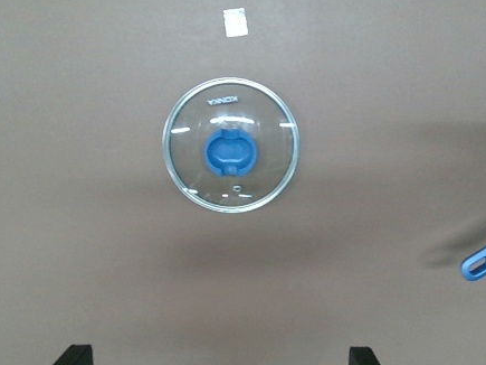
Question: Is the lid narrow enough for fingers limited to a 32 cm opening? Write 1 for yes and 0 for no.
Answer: 1

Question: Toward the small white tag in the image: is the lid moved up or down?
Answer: Up.

